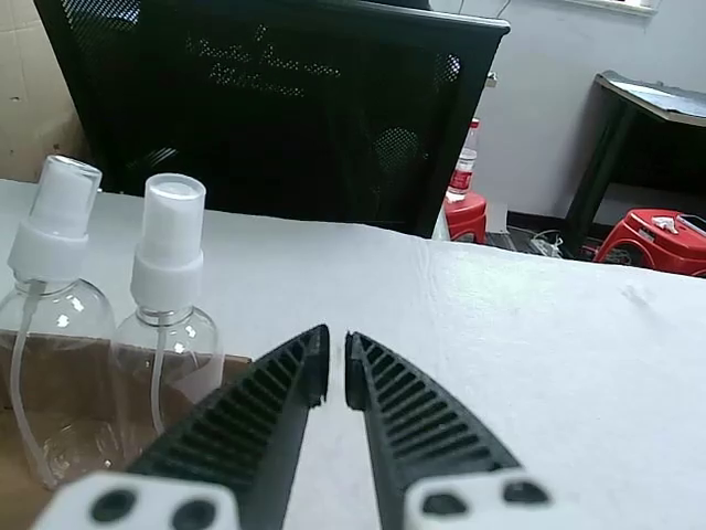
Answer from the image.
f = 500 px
i need the depth for the surface at (408,116)
Measure in centimeters.

54.3 cm

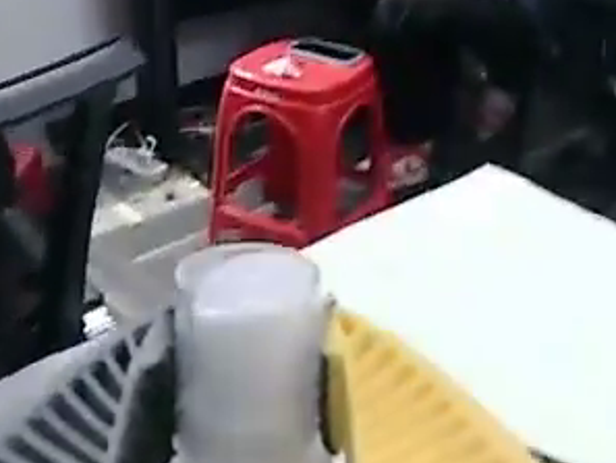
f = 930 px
i need the depth for the surface at (606,414)
Measure in centimeters.

58.6 cm

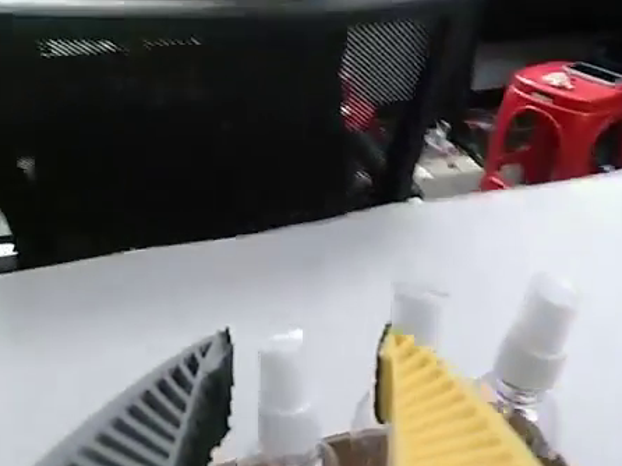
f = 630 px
i need the depth for the surface at (325,258)
Measure in centimeters.

48.6 cm

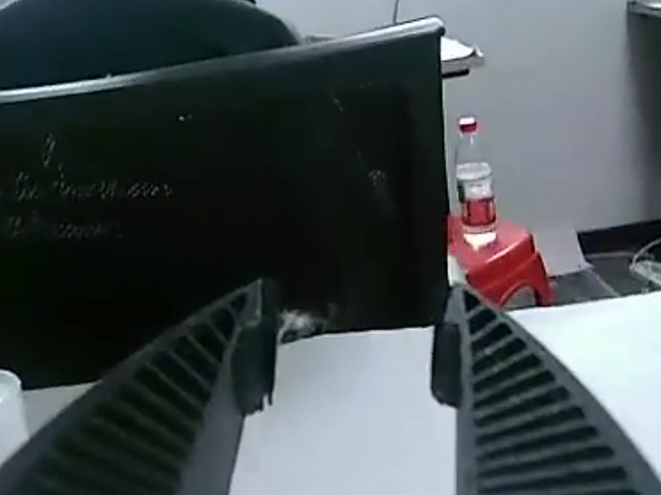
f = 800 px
i need the depth for the black chair at (155,204)
Measure in centimeters.

59.8 cm

